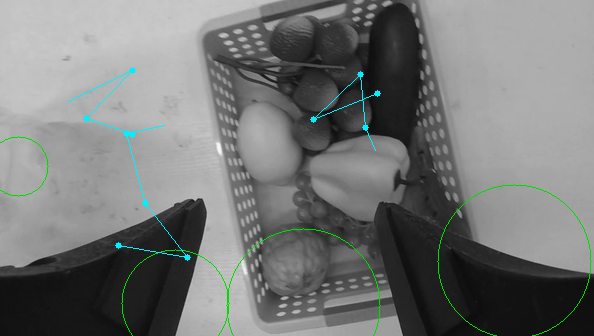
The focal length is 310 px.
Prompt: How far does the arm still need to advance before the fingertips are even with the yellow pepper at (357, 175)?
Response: 3.1 inches

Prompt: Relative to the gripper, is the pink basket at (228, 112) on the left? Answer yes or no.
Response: yes

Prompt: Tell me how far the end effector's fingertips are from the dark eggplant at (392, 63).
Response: 7.6 inches

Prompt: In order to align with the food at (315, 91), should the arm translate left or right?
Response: right

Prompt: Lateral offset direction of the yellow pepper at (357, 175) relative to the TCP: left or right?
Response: right

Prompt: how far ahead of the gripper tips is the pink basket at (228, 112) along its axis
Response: 6.5 inches

